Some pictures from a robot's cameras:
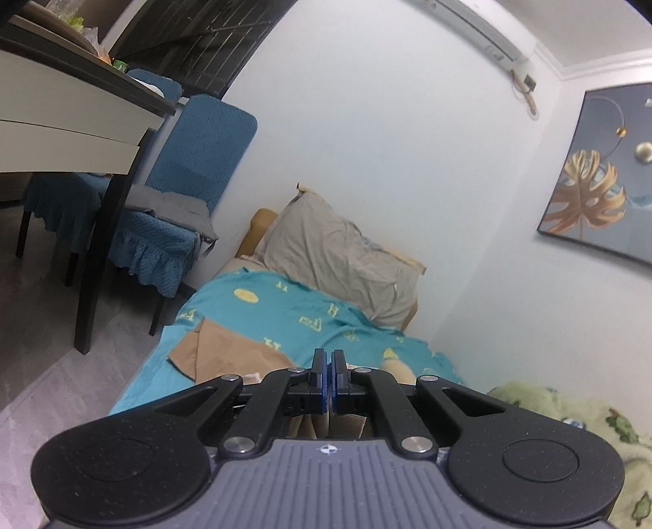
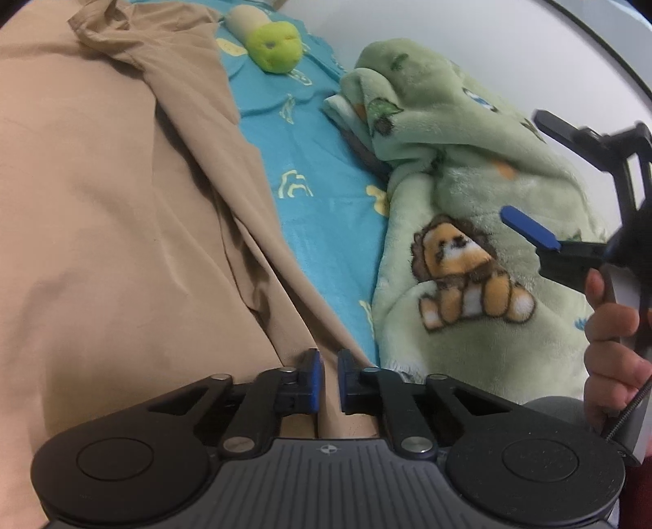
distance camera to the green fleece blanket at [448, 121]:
33.0 centimeters.
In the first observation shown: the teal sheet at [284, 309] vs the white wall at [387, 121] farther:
The white wall.
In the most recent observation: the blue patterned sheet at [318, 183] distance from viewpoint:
35.9 centimeters.
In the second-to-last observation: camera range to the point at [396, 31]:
107.7 centimeters.
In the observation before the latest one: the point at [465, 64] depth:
115.2 centimeters.
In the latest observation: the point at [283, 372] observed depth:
10.3 centimeters.
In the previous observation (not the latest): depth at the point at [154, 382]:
35.5 centimeters.
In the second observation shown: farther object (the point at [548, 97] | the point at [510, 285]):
The point at [548, 97].
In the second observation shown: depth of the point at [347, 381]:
10.8 centimeters.
